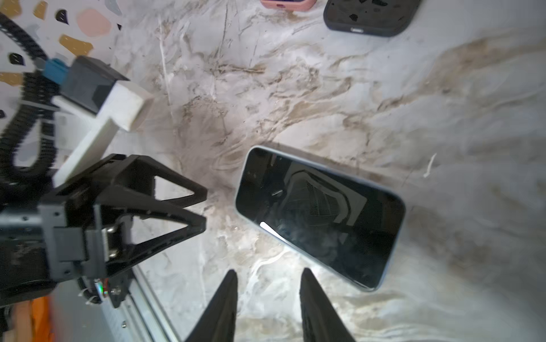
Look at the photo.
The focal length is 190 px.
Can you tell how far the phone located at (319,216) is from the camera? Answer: ~165 mm
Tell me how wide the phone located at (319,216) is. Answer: ~75 mm
